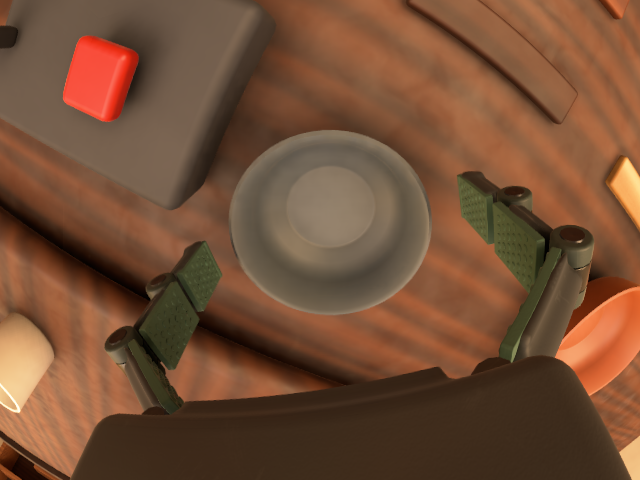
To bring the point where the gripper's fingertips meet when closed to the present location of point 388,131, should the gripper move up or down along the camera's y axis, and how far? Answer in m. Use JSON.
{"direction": "up", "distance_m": 0.060}

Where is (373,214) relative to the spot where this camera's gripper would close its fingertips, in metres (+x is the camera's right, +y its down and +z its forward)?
(0.028, -0.010, 0.038)

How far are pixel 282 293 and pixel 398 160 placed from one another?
0.103 metres

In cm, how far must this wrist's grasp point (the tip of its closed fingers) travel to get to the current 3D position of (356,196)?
4.2

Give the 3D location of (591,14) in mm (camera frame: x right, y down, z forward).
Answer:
(193, -161, 135)

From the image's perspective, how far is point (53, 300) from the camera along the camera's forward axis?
0.210m

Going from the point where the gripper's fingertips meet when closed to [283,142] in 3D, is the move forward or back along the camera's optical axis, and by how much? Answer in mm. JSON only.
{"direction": "back", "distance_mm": 19}

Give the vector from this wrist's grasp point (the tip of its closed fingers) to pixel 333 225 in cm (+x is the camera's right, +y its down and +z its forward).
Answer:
(0.3, -0.3, 4.2)

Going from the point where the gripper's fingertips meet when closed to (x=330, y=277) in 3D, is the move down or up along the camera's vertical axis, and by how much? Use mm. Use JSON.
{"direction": "down", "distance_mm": 31}

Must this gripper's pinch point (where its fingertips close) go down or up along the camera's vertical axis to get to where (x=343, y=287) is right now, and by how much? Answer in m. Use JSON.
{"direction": "down", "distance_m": 0.037}

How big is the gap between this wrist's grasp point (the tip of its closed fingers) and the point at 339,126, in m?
0.065

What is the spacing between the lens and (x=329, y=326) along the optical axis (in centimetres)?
26.2

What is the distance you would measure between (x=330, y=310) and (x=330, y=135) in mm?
104

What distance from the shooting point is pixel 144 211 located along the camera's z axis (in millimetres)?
220

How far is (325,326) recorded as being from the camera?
262mm

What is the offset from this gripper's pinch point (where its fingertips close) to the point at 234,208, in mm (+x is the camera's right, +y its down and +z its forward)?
(-51, -10, -3)

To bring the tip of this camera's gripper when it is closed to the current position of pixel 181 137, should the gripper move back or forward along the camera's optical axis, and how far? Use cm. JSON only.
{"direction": "back", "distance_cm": 2.4}

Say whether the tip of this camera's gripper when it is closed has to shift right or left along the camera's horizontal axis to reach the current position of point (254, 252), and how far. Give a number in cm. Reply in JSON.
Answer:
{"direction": "left", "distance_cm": 4.5}

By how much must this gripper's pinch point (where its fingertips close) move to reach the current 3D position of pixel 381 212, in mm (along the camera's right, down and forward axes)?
(33, -11, 34)

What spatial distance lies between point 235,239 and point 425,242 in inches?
4.09
